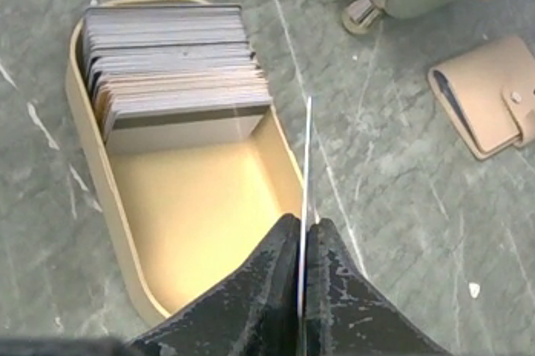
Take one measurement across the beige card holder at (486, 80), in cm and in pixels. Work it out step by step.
True span ~ 7.9 cm
Edges: (473, 51), (517, 144)
Span in pixels = sqrt((517 - 473)**2 + (144 - 51)**2) = 103 px
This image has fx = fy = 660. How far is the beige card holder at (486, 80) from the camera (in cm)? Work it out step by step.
Distance from the camera = focal length * true span / span in pixels = 660 * 7.9 / 103 = 50.6 cm
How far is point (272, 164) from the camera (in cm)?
39.1
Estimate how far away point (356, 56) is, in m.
0.480
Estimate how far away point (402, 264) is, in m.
0.427
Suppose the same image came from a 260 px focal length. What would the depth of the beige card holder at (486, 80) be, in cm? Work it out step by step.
Distance from the camera = focal length * true span / span in pixels = 260 * 7.9 / 103 = 19.9 cm
